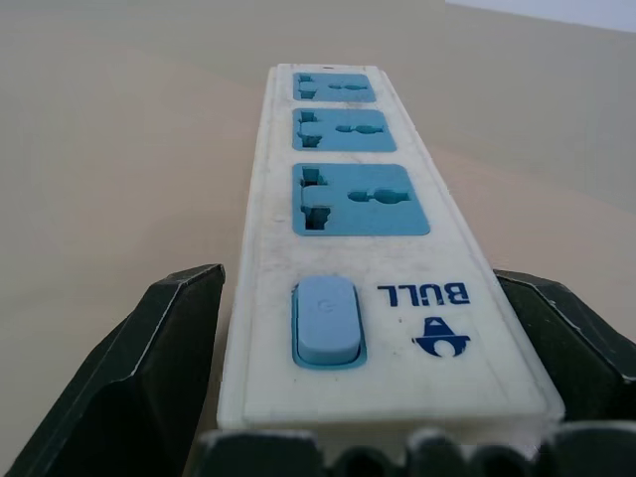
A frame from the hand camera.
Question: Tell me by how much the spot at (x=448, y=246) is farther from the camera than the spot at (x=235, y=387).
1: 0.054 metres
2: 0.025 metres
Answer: 2

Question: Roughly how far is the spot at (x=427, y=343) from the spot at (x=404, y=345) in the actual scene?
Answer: 0.004 metres.

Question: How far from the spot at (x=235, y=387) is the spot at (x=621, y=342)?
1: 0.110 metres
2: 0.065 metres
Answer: 2

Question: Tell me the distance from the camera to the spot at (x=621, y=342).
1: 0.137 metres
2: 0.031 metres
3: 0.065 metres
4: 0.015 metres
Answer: 3

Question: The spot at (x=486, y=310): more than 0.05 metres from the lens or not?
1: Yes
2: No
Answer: 1

